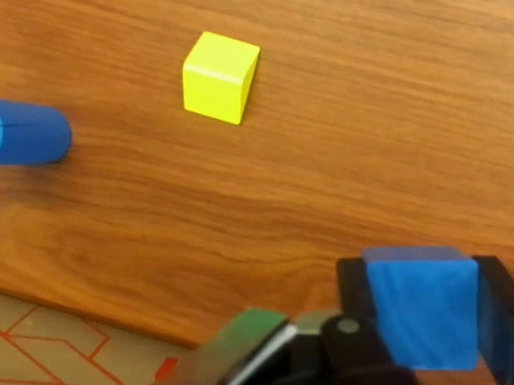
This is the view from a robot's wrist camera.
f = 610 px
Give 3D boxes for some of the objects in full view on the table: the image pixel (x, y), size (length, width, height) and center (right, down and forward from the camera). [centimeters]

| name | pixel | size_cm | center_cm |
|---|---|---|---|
| yellow cube | [218, 72] | [3.8, 3.2, 2.1] | [-1.6, -5.5, 29.7] |

